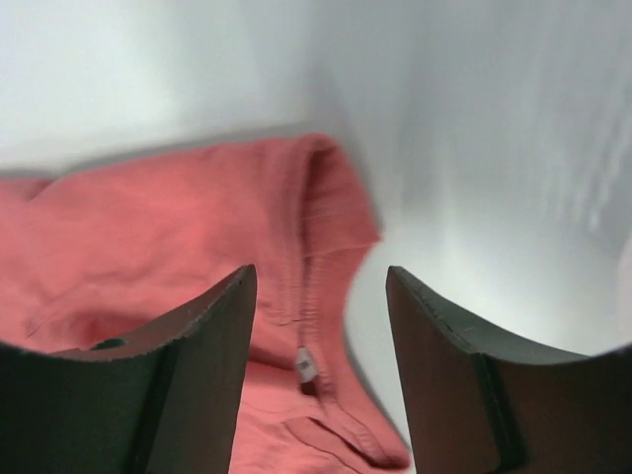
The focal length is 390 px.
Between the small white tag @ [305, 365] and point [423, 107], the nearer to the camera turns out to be point [423, 107].
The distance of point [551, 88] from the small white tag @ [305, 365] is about 186 mm.
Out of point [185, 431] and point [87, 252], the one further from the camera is point [87, 252].
